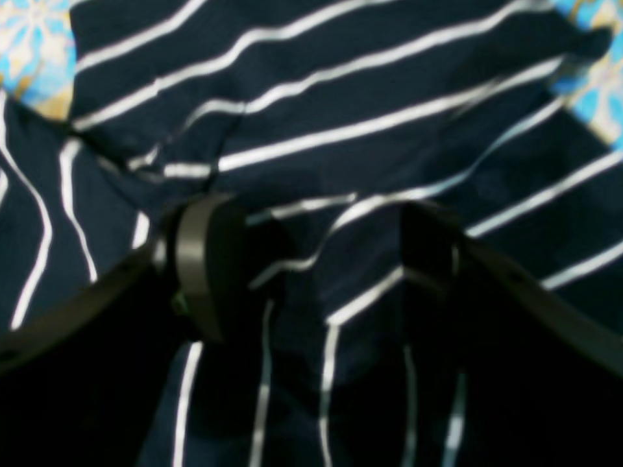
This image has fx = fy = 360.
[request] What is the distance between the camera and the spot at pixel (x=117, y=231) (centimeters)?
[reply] 12.7
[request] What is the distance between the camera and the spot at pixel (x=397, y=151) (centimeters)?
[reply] 13.3
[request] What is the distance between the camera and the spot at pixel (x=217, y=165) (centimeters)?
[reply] 14.2
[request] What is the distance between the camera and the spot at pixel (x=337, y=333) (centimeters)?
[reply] 10.8
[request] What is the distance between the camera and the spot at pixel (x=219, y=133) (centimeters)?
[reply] 14.4
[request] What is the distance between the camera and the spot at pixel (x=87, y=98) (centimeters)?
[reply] 15.5
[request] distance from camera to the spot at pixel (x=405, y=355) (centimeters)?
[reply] 10.4
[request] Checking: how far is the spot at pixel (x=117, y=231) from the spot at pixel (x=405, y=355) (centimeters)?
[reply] 10.6
